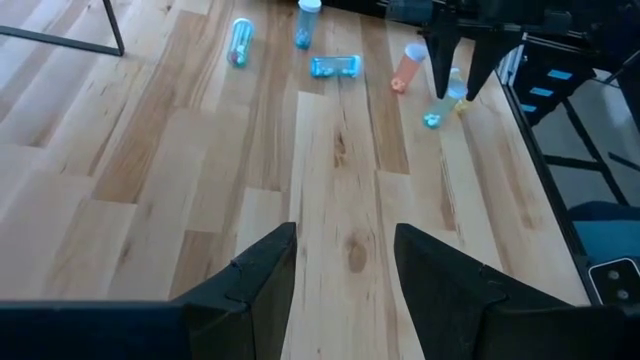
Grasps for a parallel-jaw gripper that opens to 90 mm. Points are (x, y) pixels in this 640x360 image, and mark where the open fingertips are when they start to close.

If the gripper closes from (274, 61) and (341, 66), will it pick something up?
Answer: No

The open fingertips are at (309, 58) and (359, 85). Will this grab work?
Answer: No

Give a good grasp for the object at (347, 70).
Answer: [[299, 63], [366, 75]]

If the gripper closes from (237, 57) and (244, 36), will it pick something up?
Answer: No

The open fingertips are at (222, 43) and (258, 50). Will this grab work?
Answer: Yes

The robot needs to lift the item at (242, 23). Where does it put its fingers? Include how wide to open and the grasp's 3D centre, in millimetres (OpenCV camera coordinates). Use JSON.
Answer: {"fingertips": [[223, 42], [258, 50]], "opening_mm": 44, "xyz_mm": [-101, -170, 402]}

